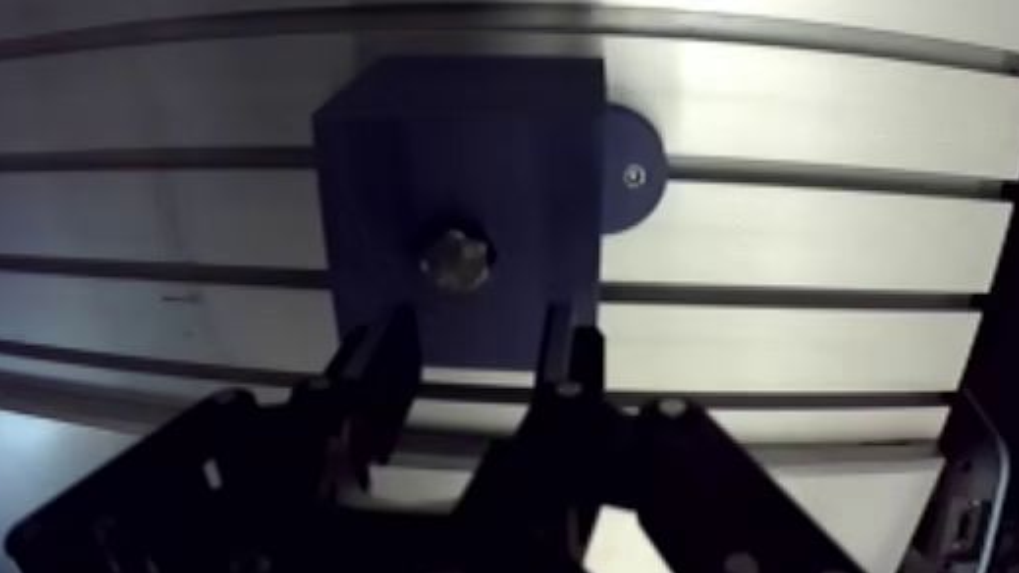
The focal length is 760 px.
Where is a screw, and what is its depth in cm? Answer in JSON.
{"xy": [460, 256], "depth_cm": 18.6}
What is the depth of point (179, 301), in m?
0.279
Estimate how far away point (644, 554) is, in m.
0.332
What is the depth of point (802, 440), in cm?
31.8
